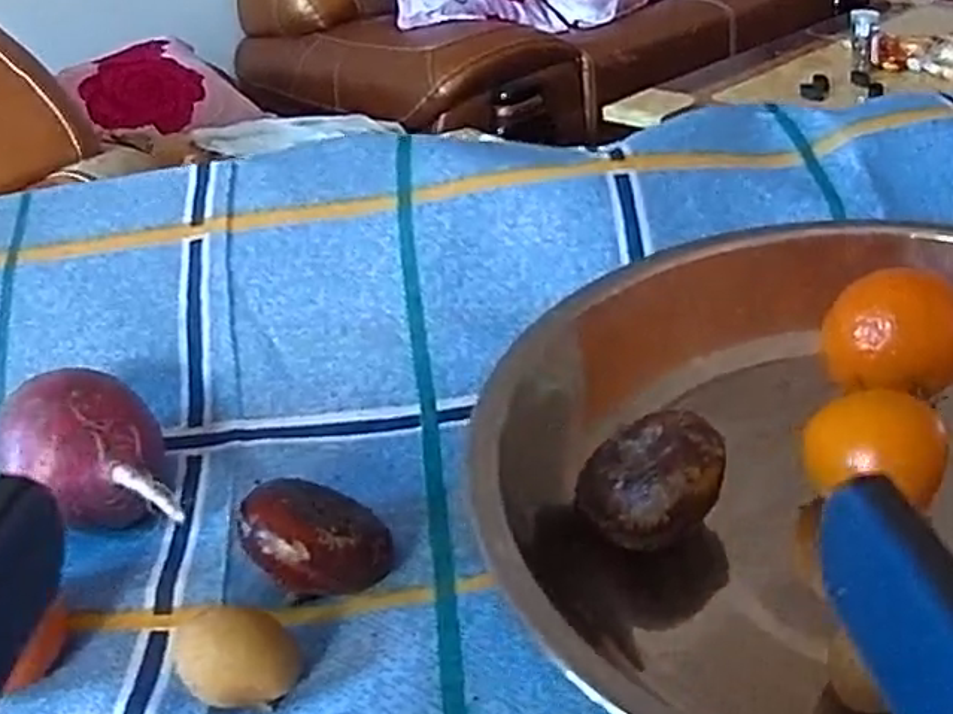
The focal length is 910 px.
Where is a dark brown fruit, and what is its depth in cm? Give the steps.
Pixel: (315, 535)
Edge pixels: (260, 484), (365, 590)
Size in the image = √((365 − 260)² + (590 − 484)²) = 149 px
Physical size ≈ 3.8 cm
Depth = focal length × physical size / size in the image = 910 × 3.8 / 149 = 23.2 cm
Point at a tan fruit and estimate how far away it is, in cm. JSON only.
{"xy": [237, 659], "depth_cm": 19.1}
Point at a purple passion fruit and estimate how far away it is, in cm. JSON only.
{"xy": [76, 444], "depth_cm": 23.8}
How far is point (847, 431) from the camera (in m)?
0.215
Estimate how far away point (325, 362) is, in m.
0.307
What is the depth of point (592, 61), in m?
2.264
